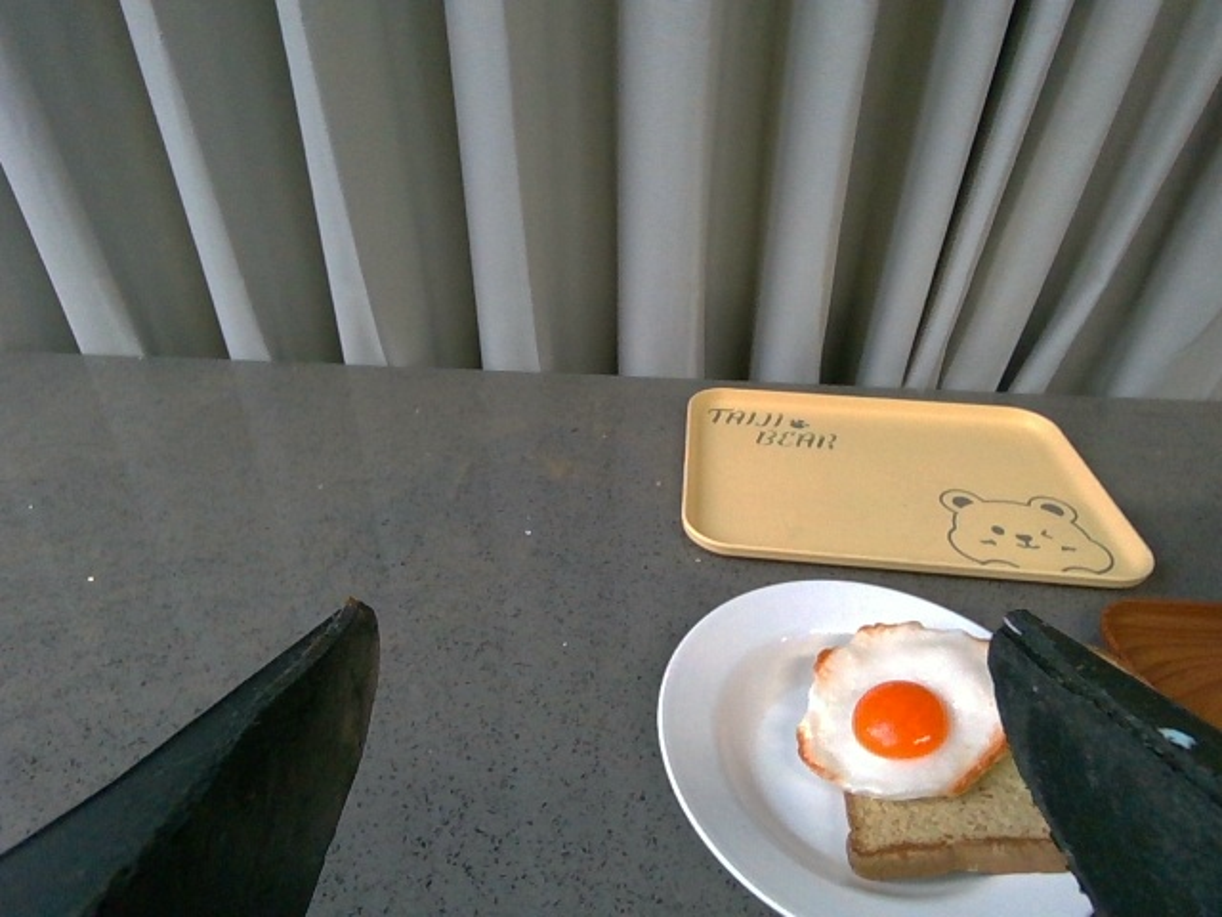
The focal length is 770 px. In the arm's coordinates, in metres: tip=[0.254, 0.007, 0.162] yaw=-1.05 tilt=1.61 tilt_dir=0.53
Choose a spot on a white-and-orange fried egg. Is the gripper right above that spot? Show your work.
White-and-orange fried egg: pixel (902, 725)
Spot straight below the gripper: below the image
Error right in the image ≈ 0.124 m
Error up in the image ≈ 0.162 m
Image right, in the arm's axes = (cos(yaw), sin(yaw)) = (cos(-1.05), sin(-1.05)) = (0.498, -0.867)
Image up, in the arm's axes = (-sin(yaw), cos(yaw)) = (0.867, 0.498)
Move = error right · image right + error up · image up = 0.124 · (0.498, -0.867) + 0.162 · (0.867, 0.498) = (0.202, -0.027) m
Goal = tip + move = (0.254, 0.007) + (0.202, -0.027) = (0.456, -0.020) m
Length of the move = √(0.202² + (-0.027)²) = 0.204 m
Lined up (within 0.02 m)? 0.204 ≥ 0.02, so no
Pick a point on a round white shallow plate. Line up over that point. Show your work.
Round white shallow plate: pixel (736, 682)
Spot straight below the gripper: below the image
Error right in the image ≈ 0.061 m
Error up in the image ≈ 0.212 m
Image right, in the arm's axes = (cos(yaw), sin(yaw)) = (cos(-1.05), sin(-1.05)) = (0.498, -0.867)
Image up, in the arm's axes = (-sin(yaw), cos(yaw)) = (0.867, 0.498)
Move = error right · image right + error up · image up = 0.061 · (0.498, -0.867) + 0.212 · (0.867, 0.498) = (0.214, 0.053) m
Goal = tip + move = (0.254, 0.007) + (0.214, 0.053) = (0.468, 0.060) m
Length of the move = √(0.214² + 0.053²) = 0.220 m
Lined up before the move (within 0.02 m)? 0.220 ≥ 0.02, so no
